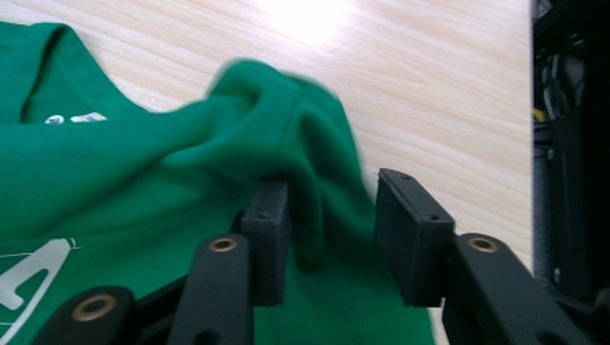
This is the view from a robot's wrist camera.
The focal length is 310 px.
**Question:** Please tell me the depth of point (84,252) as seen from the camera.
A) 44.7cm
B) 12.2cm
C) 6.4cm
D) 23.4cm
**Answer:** B) 12.2cm

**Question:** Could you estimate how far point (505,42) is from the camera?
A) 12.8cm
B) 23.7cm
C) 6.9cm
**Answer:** B) 23.7cm

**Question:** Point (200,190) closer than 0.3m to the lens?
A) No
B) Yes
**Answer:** B) Yes

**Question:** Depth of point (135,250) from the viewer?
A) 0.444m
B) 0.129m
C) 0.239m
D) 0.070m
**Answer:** B) 0.129m

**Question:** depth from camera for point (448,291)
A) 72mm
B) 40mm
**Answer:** A) 72mm

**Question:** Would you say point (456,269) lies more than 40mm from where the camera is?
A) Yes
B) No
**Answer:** A) Yes

